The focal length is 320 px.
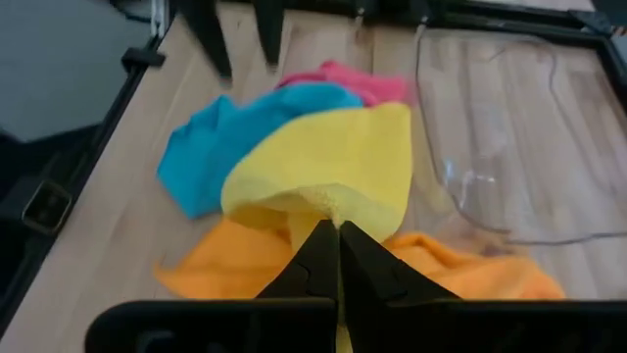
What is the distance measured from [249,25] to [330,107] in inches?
10.20

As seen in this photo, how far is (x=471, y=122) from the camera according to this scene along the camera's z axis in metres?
0.456

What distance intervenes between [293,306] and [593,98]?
0.658 m

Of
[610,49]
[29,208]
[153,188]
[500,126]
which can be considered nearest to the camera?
[29,208]

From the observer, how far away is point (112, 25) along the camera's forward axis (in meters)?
0.506

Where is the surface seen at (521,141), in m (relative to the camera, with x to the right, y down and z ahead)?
(0.296, -0.051, 0.445)

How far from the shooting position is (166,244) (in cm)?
34.2

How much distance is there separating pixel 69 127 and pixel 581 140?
70.3 centimetres

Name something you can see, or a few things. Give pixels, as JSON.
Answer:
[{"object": "clear bin", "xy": [500, 147]}]

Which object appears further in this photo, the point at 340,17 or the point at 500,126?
the point at 340,17

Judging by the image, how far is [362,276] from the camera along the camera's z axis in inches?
2.86

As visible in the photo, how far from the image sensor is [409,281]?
0.213 ft

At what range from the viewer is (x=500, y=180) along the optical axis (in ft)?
1.346

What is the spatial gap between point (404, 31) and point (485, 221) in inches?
13.73

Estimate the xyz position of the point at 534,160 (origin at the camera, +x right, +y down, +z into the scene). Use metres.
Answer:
(0.304, -0.024, 0.431)

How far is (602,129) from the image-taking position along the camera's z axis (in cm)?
46.7

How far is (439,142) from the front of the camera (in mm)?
433

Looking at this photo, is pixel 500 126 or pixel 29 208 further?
pixel 500 126
